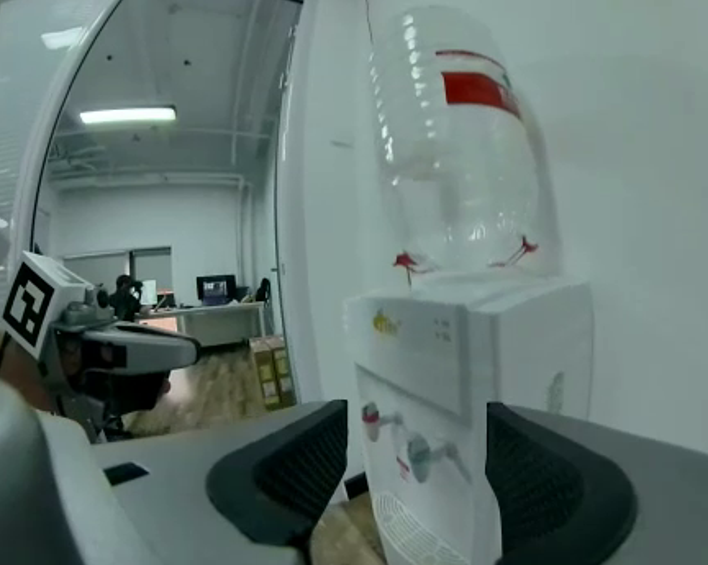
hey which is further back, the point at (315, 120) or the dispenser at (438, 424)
The point at (315, 120) is more distant.
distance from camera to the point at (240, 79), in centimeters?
Estimated at 246.1 centimeters.
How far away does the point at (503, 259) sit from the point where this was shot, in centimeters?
It's 28.1 centimeters away.
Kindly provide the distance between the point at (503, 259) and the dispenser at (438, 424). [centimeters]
Around 22.6 centimeters, point to point.
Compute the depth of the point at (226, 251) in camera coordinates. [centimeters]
It's 405.5 centimeters away.
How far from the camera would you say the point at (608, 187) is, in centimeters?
The camera is 23.3 centimeters from the point at (608, 187).
